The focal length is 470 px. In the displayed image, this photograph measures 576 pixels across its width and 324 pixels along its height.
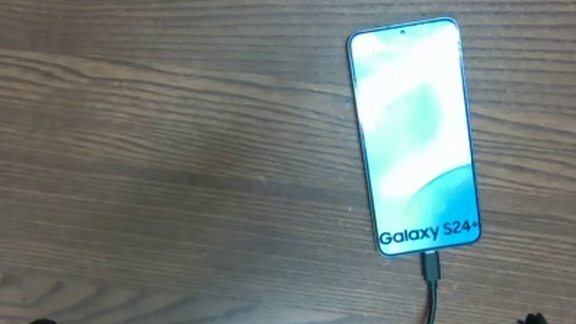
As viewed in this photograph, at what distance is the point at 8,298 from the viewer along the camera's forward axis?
346 mm

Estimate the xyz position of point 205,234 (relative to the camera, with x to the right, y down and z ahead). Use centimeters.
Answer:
(-5.9, 5.3, 34.0)

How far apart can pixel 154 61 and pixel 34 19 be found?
8.7 cm

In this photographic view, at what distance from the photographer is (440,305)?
34.4 centimetres

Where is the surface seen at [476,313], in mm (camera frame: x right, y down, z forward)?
(140, 113, 344)

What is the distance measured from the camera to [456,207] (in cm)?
32.9

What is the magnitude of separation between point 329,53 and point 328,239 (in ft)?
0.431

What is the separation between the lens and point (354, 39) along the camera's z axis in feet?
1.054

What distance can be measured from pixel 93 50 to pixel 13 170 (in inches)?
4.08

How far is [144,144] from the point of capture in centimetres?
33.6

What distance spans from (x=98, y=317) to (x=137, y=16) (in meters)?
0.218

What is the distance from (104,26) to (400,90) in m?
0.208

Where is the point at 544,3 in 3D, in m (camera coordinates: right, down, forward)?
(0.178, -0.110, 0.326)

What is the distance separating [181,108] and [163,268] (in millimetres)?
116

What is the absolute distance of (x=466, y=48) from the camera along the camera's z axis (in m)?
0.329

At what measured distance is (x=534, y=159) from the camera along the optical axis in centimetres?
33.5

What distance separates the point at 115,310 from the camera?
1.134ft

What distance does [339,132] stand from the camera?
33.4cm
